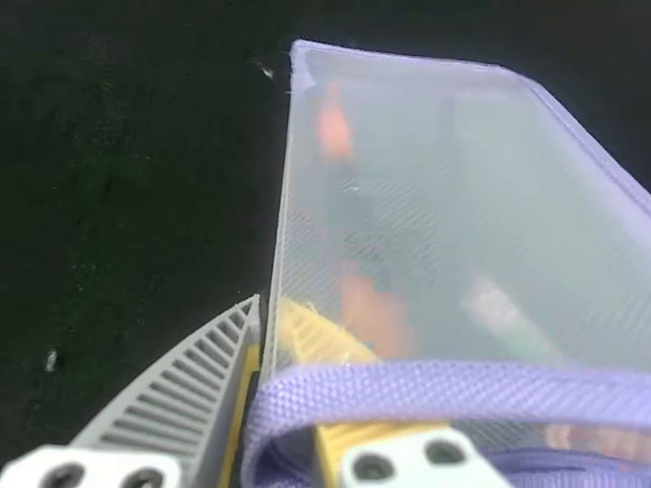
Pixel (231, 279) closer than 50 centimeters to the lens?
Yes.
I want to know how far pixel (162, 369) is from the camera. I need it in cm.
9.9 centimeters from the camera.
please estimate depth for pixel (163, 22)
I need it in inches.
9.4 inches, roughly.
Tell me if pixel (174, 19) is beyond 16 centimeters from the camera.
Yes.
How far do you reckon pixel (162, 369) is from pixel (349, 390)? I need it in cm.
They're about 4.0 centimeters apart.
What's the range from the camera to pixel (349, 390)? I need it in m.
0.089 meters, roughly.
